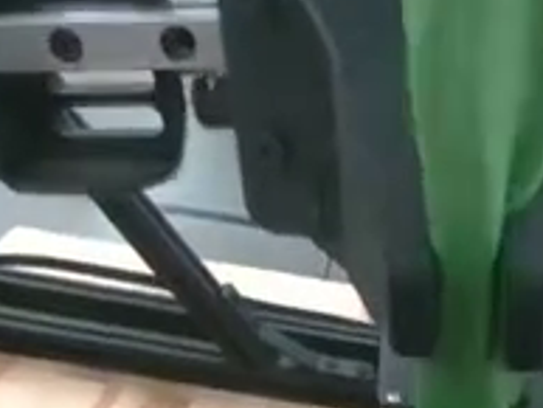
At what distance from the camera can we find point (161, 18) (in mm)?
155

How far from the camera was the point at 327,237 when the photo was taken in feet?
0.472

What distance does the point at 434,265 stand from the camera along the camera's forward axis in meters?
0.081

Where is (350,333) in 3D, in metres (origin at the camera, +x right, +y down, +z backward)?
(0.055, 0.089, -0.615)

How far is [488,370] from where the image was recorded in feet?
0.281

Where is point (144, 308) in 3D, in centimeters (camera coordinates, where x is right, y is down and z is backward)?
(-8.2, 7.0, -61.2)

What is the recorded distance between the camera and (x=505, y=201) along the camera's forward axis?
83 mm

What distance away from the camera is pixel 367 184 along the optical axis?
0.097 metres

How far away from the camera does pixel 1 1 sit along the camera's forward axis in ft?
0.541

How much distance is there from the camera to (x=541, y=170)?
0.276ft

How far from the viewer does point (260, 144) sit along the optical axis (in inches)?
5.64

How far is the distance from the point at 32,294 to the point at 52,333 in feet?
0.168

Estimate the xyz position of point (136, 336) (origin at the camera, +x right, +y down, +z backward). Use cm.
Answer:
(-8.3, 8.4, -58.0)

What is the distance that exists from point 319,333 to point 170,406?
118 millimetres

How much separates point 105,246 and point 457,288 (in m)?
0.646
